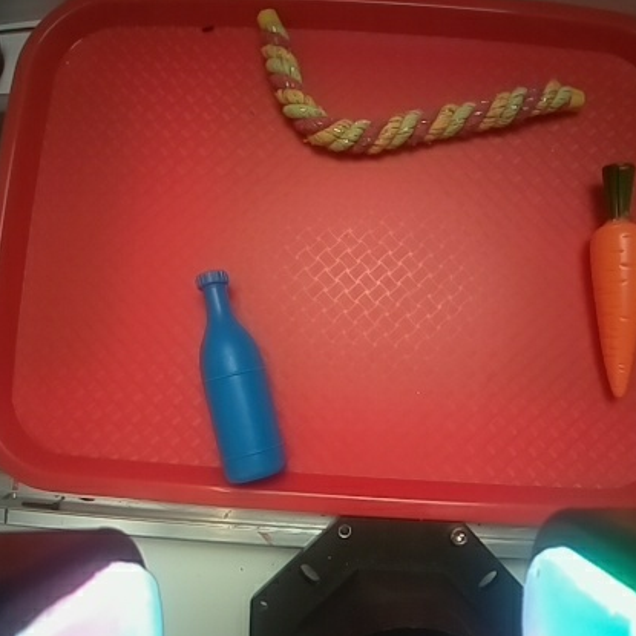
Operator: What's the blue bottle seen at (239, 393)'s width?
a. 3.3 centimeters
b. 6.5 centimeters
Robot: a
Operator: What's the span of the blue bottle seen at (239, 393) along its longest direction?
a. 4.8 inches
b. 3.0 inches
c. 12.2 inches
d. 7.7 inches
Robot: a
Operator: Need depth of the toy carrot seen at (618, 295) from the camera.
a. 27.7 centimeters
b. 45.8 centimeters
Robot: a
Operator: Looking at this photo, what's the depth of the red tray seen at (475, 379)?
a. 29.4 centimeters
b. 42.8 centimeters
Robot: a
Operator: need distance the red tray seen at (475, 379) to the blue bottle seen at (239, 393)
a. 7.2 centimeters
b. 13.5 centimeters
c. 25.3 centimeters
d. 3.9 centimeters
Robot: b
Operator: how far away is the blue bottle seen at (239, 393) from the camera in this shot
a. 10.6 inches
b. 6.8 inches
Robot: a
